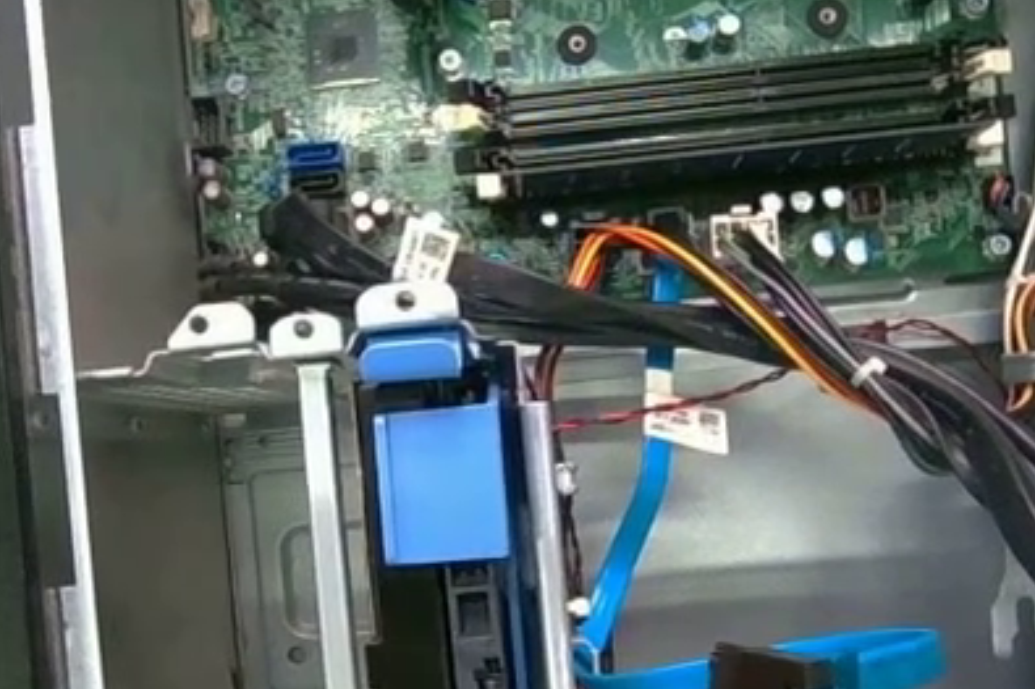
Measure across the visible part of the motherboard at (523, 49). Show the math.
True span ≈ 23.9 cm
Endpoints: (189, 49), (999, 49)
Span in the image = 999 − 189 = 810 px
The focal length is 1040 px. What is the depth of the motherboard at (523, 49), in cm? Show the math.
Depth = focal length × true span ÷ span in the image = 1040 × 23.9 ÷ 810 = 30.7 cm
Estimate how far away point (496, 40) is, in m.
0.32
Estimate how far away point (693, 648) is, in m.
0.33
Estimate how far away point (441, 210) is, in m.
0.32
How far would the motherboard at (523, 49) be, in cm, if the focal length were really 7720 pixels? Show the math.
Depth = focal length × true span ÷ span in the image = 7720 × 23.9 ÷ 810 = 227.8 cm
